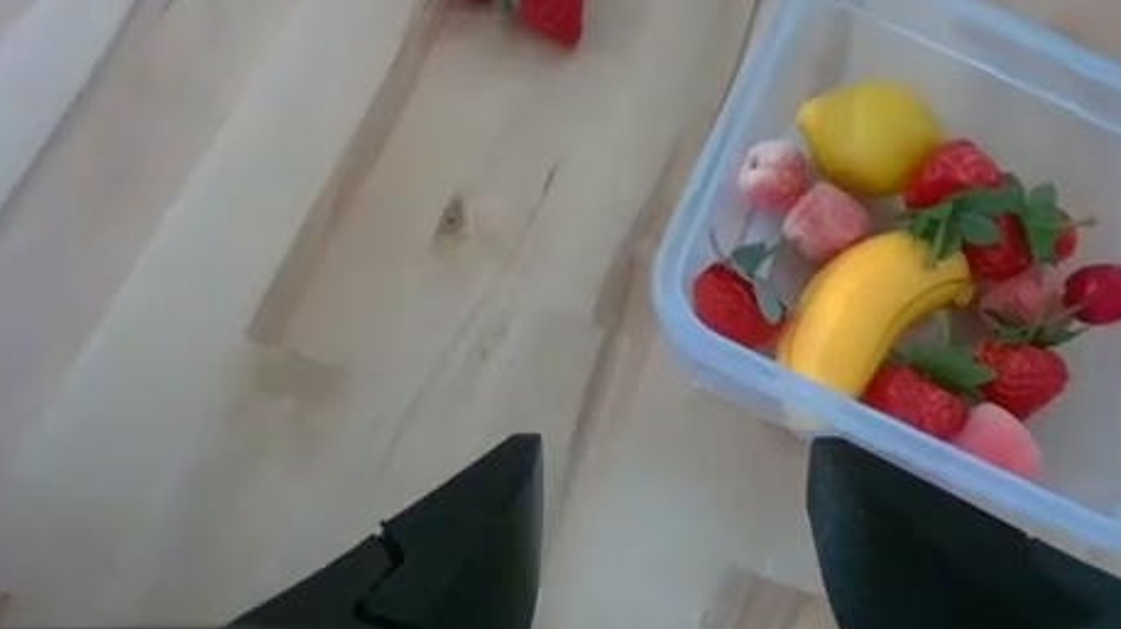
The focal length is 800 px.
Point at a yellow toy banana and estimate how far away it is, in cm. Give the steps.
Location: (879, 287)
Edge pixels: (832, 259), (897, 339)
Apparent size = √((897 − 832)² + (339 − 259)²) = 103 px
Real size ≈ 3.5 cm
Distance = focal length × real size ÷ apparent size = 800 × 3.5 ÷ 103 = 27.2 cm
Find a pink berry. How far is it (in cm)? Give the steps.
Location: (826, 221)
Edge pixels: (799, 250), (851, 198)
Apparent size = √((851 − 799)² + (250 − 198)²) = 74 px
Real size ≈ 2.7 cm
Distance = focal length × real size ÷ apparent size = 800 × 2.7 ÷ 74 = 29.2 cm
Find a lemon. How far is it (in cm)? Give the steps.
Location: (870, 126)
Edge pixels: (818, 162), (929, 110)
Apparent size = √((929 − 818)² + (162 − 110)²) = 123 px
Real size ≈ 4.6 cm
Distance = focal length × real size ÷ apparent size = 800 × 4.6 ÷ 123 = 29.9 cm
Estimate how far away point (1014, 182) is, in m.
0.289
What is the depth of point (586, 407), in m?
0.275
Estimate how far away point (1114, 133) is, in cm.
36.1
